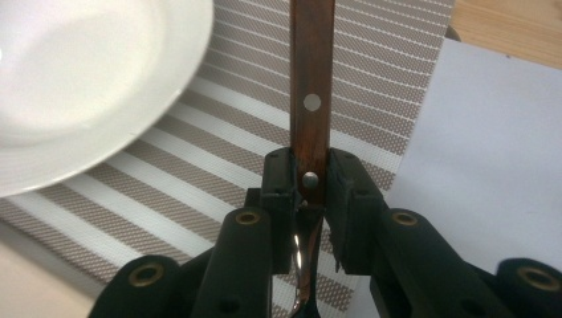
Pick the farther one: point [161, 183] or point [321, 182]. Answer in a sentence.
Of point [161, 183] and point [321, 182], the more distant from the viewpoint is point [161, 183].

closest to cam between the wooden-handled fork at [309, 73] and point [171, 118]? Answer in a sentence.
Of the wooden-handled fork at [309, 73] and point [171, 118], the camera is closer to the wooden-handled fork at [309, 73].

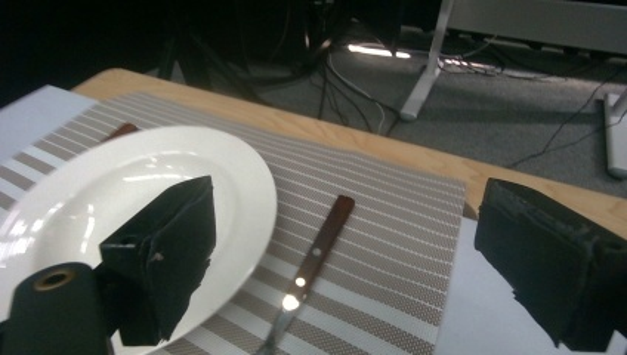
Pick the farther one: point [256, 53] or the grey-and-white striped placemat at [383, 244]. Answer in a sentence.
Of point [256, 53] and the grey-and-white striped placemat at [383, 244], the more distant from the viewpoint is point [256, 53].

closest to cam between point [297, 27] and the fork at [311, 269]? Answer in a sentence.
Of point [297, 27] and the fork at [311, 269], the camera is closer to the fork at [311, 269].

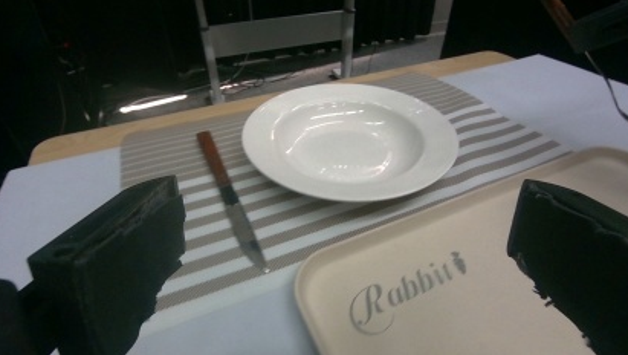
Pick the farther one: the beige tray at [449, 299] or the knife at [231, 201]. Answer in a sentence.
Of the beige tray at [449, 299] and the knife at [231, 201], the more distant from the viewpoint is the knife.

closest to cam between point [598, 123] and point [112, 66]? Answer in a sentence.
Of point [598, 123] and point [112, 66], the camera is closer to point [598, 123].

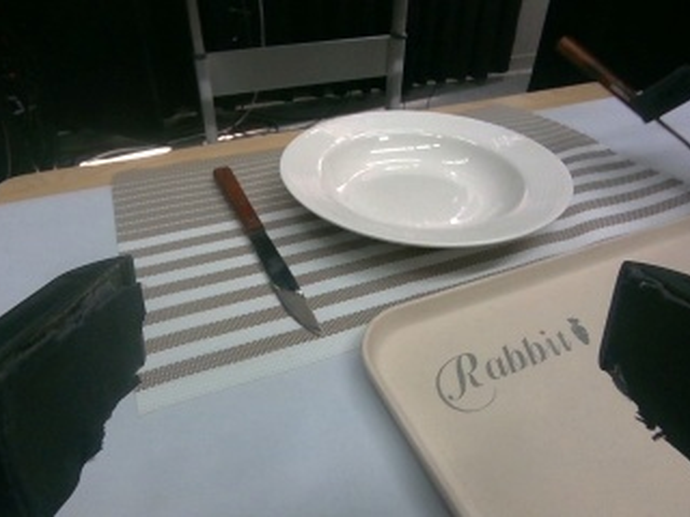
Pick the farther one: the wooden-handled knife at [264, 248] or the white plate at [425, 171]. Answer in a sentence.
Of the wooden-handled knife at [264, 248] and the white plate at [425, 171], the more distant from the viewpoint is the white plate.

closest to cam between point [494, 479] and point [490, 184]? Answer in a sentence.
Of point [494, 479] and point [490, 184], the camera is closer to point [494, 479].

